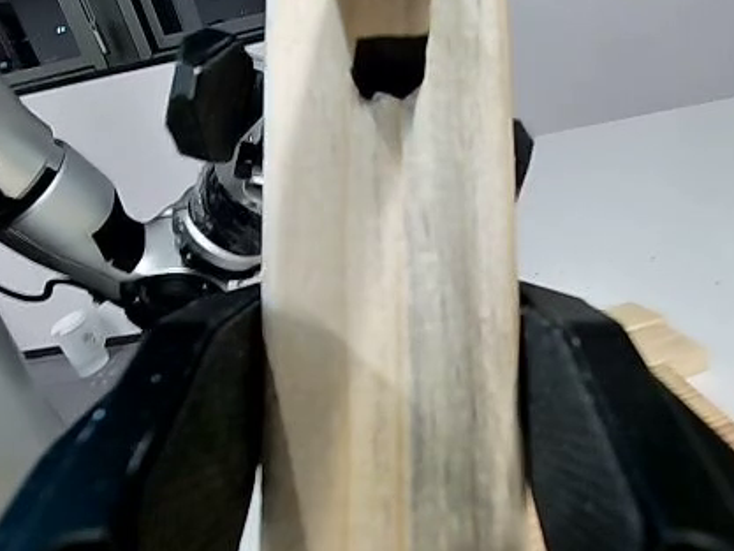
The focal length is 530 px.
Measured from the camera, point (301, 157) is 0.085 m away.
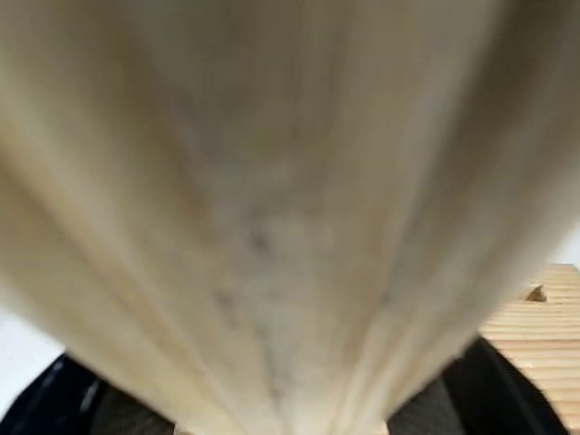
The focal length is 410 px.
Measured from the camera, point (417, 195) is 0.052 m away.
